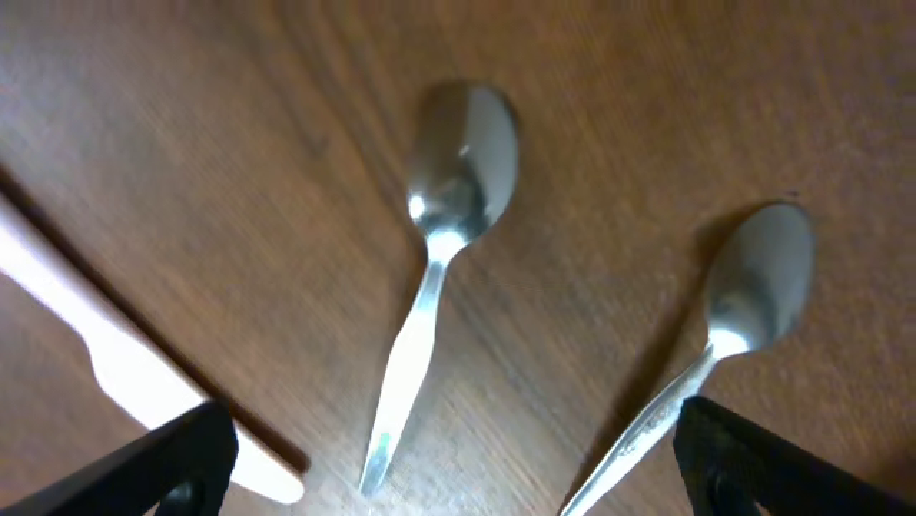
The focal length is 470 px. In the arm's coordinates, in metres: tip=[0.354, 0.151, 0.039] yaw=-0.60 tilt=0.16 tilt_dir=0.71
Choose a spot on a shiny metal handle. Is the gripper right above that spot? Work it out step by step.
Shiny metal handle: at (411, 350)
Where the gripper would land: (449, 321)
Error right in the picture ~ -0.013 m
Error up in the picture ~ -0.010 m
Picture right, in the arm's axes = (cos(yaw), sin(yaw)) = (cos(-0.60), sin(-0.60)) = (0.825, -0.565)
Picture up, in the arm's axes = (-sin(yaw), cos(yaw)) = (0.565, 0.825)
Move = error right * picture right + error up * picture up = -0.013 * (0.825, -0.565) + (-0.010) * (0.565, 0.825) = (-0.016, -0.001) m
New position = tip + move = (0.354, 0.151) + (-0.016, -0.001) = (0.338, 0.150) m
Distance to move = sqrt((-0.016)**2 + (-0.001)**2) = 0.016 m
Lined up (within 0.02 m)? 0.016 < 0.02, so yes
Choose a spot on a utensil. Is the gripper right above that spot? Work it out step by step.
Utensil: at (140, 379)
Where the gripper would land: (449, 321)
Error right in the picture ~ -0.095 m
Error up in the picture ~ -0.018 m
Picture right, in the arm's axes = (cos(yaw), sin(yaw)) = (cos(-0.60), sin(-0.60)) = (0.825, -0.565)
Picture up, in the arm's axes = (-sin(yaw), cos(yaw)) = (0.565, 0.825)
Move = error right * picture right + error up * picture up = -0.095 * (0.825, -0.565) + (-0.018) * (0.565, 0.825) = (-0.089, 0.039) m
New position = tip + move = (0.354, 0.151) + (-0.089, 0.039) = (0.265, 0.190) m
Distance to move = sqrt((-0.089)**2 + 0.039**2) = 0.097 m
Lined up (within 0.02 m)? 0.097 >= 0.02, so no
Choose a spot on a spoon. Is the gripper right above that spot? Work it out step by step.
Spoon: at (759, 281)
Where the gripper would land: (449, 321)
Error right in the picture ~ 0.093 m
Error up in the picture ~ 0.013 m
Picture right, in the arm's axes = (cos(yaw), sin(yaw)) = (cos(-0.60), sin(-0.60)) = (0.825, -0.565)
Picture up, in the arm's axes = (-sin(yaw), cos(yaw)) = (0.565, 0.825)
Move = error right * picture right + error up * picture up = 0.093 * (0.825, -0.565) + 0.013 * (0.565, 0.825) = (0.084, -0.042) m
New position = tip + move = (0.354, 0.151) + (0.084, -0.042) = (0.438, 0.109) m
Distance to move = sqrt(0.084**2 + (-0.042)**2) = 0.094 m
Lined up (within 0.02 m)? 0.094 >= 0.02, so no
